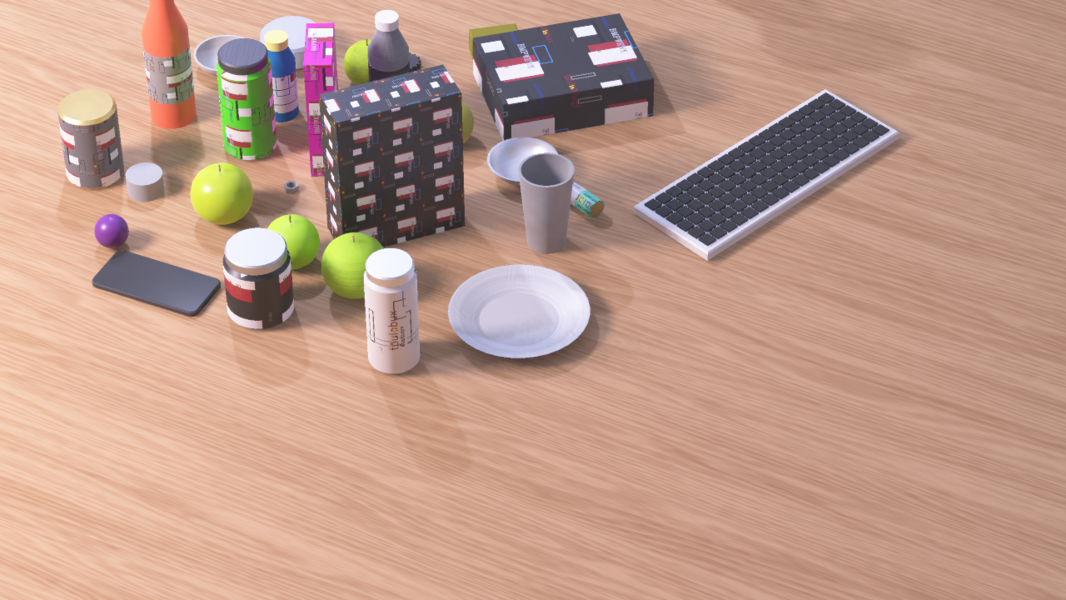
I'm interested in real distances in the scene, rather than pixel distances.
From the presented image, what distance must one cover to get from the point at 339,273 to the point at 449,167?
0.662 ft

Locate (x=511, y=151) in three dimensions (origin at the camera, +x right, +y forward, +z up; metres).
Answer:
(-0.027, 3.734, 0.192)

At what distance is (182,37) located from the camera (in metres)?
3.713

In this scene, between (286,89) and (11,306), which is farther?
(286,89)

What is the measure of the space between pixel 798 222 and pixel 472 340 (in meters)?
0.472

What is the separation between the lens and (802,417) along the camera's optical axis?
132.67 inches

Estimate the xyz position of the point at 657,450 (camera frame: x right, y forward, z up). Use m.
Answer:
(0.143, 3.329, -0.173)

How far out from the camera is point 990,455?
10.892ft

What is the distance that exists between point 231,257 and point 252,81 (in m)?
0.314

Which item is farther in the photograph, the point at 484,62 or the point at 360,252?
the point at 484,62

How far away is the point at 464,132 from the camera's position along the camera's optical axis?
3728 millimetres

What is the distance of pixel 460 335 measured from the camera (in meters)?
3.453

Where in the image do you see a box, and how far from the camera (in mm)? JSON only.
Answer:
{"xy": [394, 157], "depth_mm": 3522}

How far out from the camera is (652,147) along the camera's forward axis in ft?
12.328

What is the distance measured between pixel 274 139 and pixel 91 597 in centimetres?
80.4

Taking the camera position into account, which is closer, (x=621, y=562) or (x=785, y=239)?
(x=621, y=562)

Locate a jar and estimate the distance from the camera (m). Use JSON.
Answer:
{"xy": [246, 99], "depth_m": 3.669}

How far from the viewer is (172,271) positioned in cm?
356.1

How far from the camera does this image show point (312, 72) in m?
3.607
